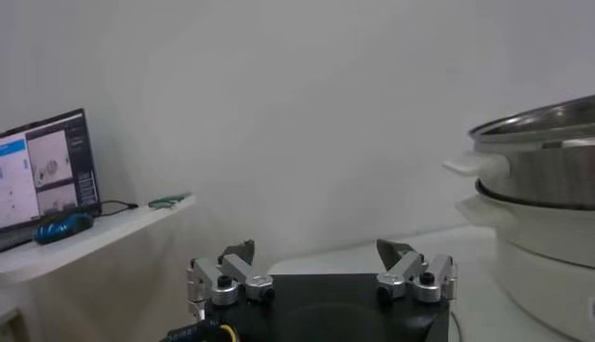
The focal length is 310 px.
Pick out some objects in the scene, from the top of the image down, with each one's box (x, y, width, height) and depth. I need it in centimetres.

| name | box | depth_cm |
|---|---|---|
| white electric steamer pot | [443, 97, 152, 244] | 28.4 |
| black laptop | [0, 109, 100, 142] | 72.1 |
| green object | [148, 192, 44, 17] | 55.8 |
| blue computer mouse | [33, 213, 61, 31] | 47.2 |

